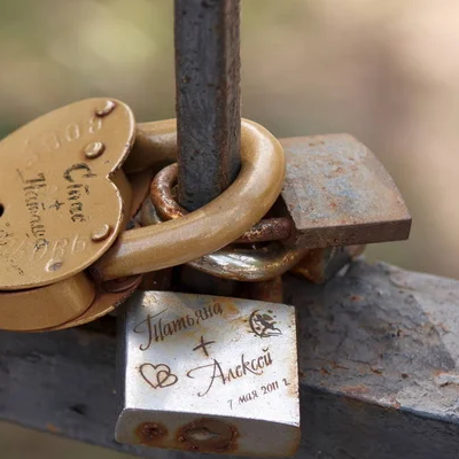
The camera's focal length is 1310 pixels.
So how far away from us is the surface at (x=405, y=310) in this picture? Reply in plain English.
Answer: 0.414 meters or so.
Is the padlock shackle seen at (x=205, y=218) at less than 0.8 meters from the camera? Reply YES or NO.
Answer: YES
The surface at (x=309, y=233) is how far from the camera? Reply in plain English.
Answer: I'd say 0.369 meters.
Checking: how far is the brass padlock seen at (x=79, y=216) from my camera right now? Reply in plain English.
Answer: The depth is 0.373 meters.
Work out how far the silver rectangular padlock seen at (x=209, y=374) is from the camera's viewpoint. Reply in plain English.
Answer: The camera is 0.362 meters from the silver rectangular padlock seen at (x=209, y=374).
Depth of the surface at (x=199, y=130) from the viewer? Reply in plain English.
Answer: Estimated at 0.344 meters.
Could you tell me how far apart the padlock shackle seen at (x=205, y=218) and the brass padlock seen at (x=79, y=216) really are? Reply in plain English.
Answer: About 0.041 meters.
